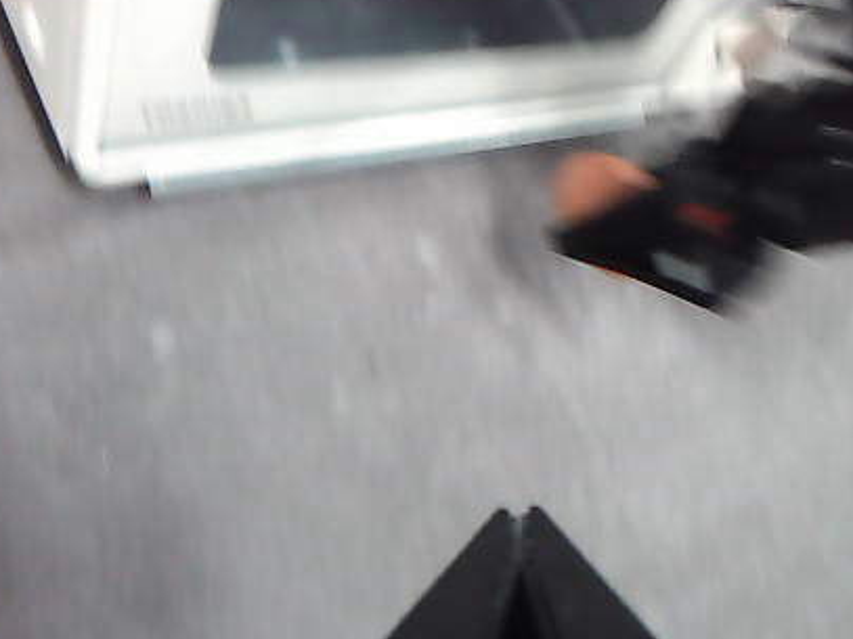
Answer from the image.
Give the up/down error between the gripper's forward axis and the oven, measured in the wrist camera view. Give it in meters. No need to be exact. up 0.04
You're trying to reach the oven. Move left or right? left
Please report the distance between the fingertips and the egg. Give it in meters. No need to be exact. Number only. 0.28
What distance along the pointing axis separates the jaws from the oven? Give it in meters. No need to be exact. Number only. 0.21
